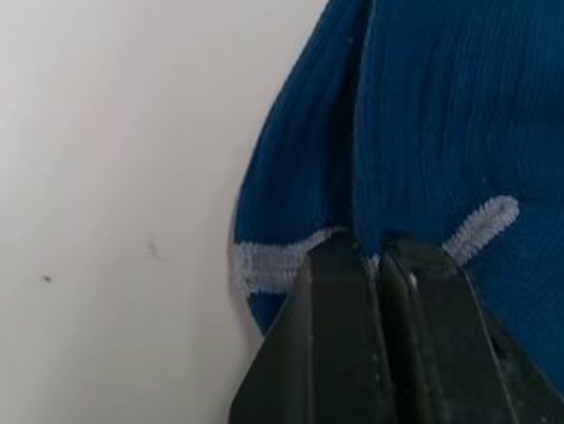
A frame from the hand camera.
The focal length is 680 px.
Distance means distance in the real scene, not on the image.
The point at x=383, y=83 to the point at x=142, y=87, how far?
4.1 cm

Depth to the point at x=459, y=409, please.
6.1 cm

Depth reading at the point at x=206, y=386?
9.8 cm

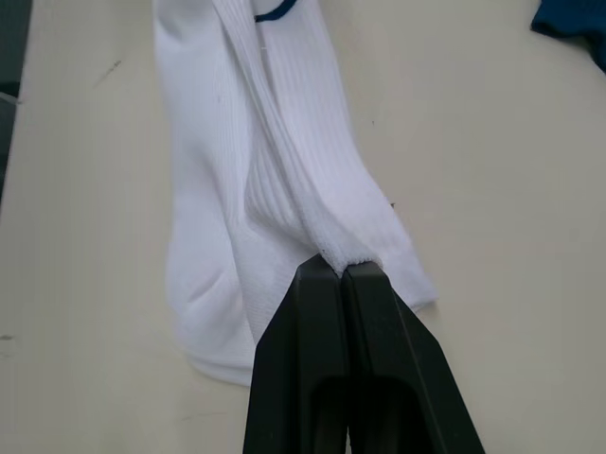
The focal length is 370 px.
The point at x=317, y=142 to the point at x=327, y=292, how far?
8.5 cm

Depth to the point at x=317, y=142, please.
14.2 cm

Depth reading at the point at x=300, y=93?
15.4 cm

